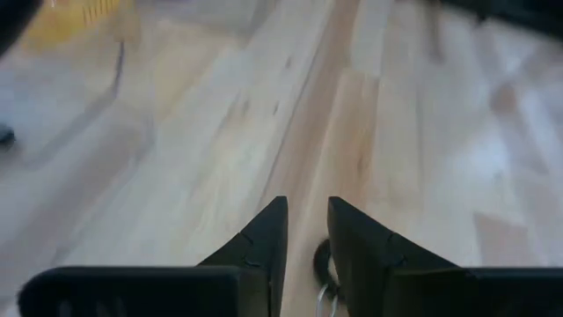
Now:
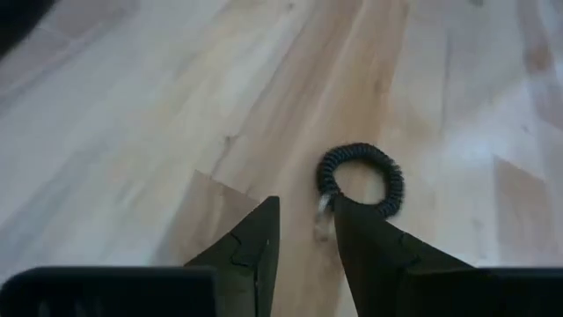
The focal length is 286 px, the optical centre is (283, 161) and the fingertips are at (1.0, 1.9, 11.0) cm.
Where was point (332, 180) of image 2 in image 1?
[327, 273]
